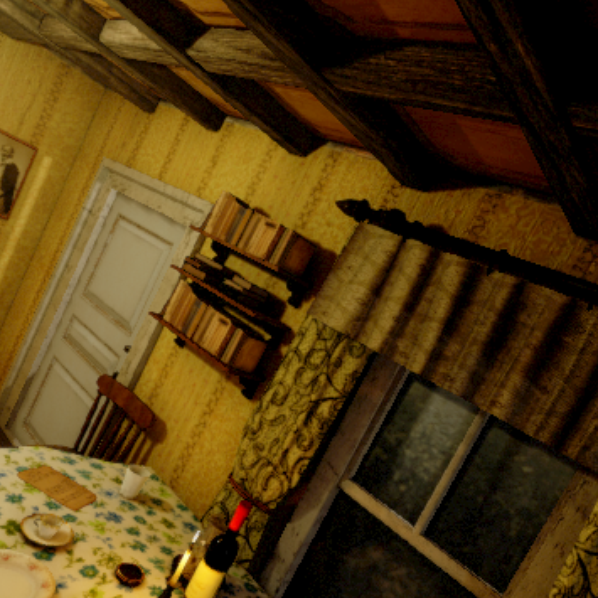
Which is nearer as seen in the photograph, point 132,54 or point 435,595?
point 435,595

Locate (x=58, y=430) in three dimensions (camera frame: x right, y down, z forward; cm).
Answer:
(-179, 99, 396)

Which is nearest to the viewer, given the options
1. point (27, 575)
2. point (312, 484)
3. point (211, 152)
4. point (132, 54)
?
point (27, 575)

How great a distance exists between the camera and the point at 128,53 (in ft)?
9.68

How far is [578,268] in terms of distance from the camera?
2.05 m

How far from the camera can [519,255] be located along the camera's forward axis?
2204 millimetres

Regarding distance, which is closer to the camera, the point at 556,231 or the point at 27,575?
the point at 27,575

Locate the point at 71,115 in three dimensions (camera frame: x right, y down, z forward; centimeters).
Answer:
(-188, -149, 470)

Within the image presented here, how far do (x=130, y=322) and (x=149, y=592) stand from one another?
2172 mm

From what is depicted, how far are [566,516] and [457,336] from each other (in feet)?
2.42

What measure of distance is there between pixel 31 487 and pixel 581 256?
2412mm

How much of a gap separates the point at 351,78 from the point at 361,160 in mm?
1045

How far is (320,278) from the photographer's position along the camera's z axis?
279 cm

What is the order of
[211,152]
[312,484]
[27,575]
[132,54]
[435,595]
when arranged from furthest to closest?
[211,152] > [132,54] > [312,484] > [435,595] > [27,575]

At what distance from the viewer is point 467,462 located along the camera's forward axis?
83.6 inches

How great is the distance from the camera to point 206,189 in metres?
3.59

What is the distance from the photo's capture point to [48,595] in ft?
5.35

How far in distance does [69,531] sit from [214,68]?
201 cm

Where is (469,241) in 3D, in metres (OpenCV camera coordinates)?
(0.68, -0.22, 2.17)

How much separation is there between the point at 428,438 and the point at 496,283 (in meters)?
0.72

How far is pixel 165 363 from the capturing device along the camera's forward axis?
11.0 ft

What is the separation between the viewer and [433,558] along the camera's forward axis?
6.71ft
